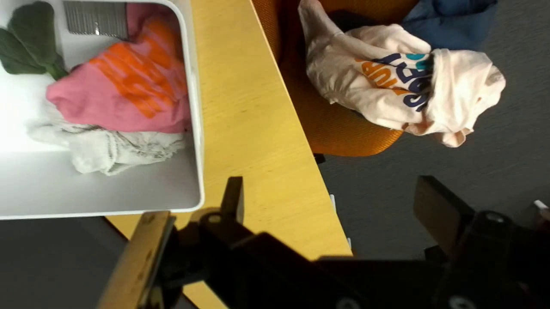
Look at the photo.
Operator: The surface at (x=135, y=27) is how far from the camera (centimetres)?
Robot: 44.3 cm
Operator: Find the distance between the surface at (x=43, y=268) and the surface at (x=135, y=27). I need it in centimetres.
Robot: 61.8 cm
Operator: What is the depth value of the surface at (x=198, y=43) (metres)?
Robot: 0.495 m
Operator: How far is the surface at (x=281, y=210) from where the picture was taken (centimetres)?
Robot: 71.6 cm
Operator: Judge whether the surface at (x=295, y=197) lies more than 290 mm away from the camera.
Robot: yep
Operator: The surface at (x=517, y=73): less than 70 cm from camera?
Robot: nope
